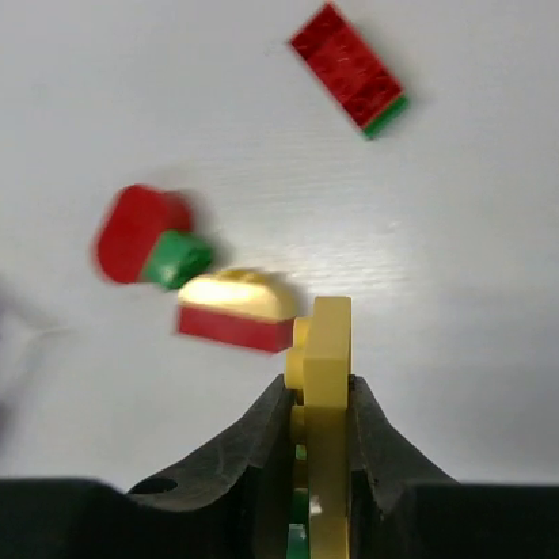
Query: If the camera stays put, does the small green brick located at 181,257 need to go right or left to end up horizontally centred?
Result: right
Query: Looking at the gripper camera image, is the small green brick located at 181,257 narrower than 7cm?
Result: yes
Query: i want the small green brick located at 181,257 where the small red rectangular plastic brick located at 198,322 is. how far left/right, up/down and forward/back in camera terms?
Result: right 1.0cm; down 3.8cm; forward 0.1cm
